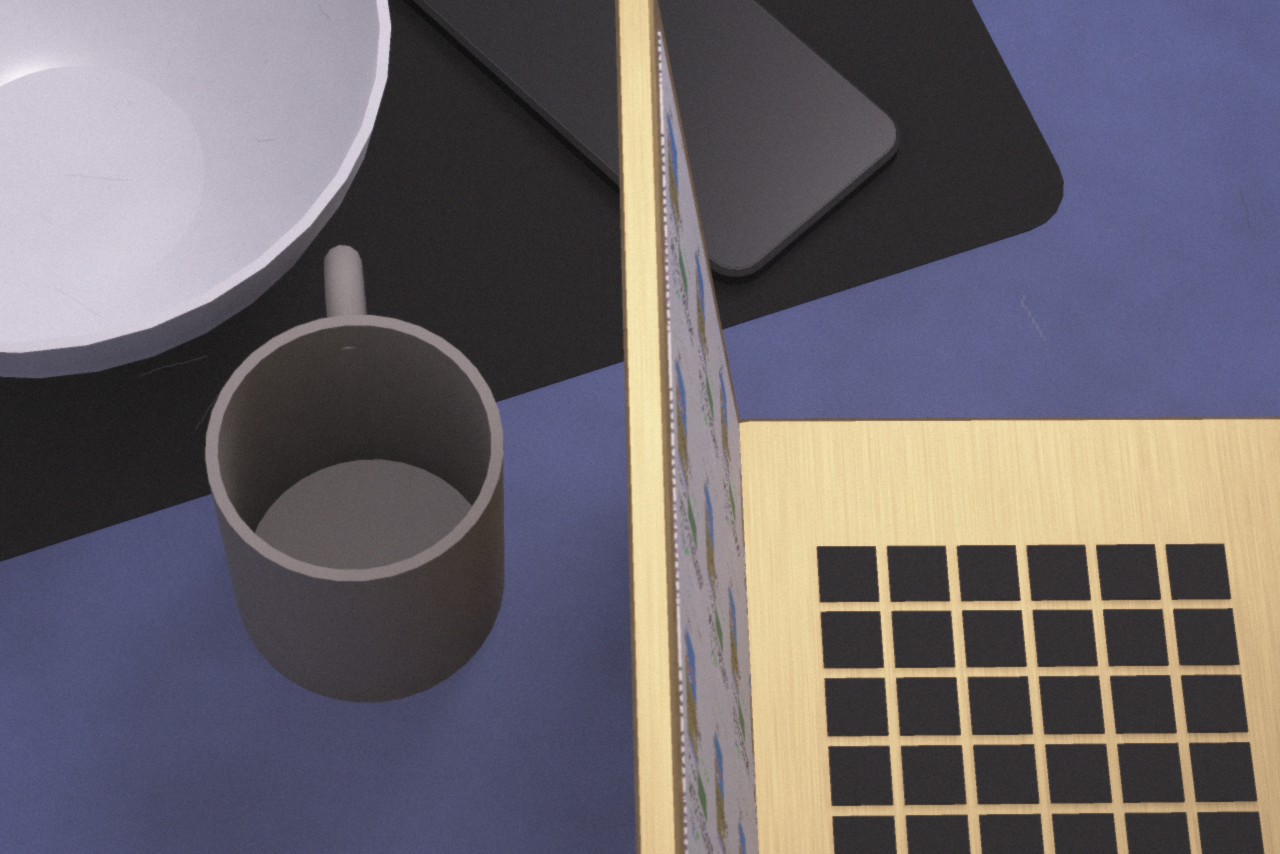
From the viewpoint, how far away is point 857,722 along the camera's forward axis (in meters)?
0.728

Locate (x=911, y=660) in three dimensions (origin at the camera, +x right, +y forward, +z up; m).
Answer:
(0.072, 0.736, -0.062)

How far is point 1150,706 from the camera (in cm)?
73.3

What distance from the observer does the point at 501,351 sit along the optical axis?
78.7 cm

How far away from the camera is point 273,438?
730 millimetres

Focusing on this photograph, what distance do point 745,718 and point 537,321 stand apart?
0.503ft

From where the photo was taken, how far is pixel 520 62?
82.1cm

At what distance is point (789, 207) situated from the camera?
80.2 centimetres

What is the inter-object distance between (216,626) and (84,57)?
0.185 metres

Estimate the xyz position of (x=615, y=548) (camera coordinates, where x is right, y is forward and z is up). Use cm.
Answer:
(-0.7, 76.2, -3.3)

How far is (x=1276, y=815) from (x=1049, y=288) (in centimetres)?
16.9

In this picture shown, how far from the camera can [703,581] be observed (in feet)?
1.937

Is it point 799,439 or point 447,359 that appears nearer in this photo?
point 447,359

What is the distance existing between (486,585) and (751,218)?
0.149 m

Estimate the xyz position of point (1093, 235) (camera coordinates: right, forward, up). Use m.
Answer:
(0.132, 0.812, 0.056)

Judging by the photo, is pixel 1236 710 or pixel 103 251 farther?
pixel 103 251

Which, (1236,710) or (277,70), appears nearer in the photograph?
(1236,710)

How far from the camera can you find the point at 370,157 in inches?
32.05

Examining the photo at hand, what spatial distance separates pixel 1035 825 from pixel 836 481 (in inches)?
4.29

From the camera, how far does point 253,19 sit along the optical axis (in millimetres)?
808

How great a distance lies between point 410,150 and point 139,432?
11.8 centimetres
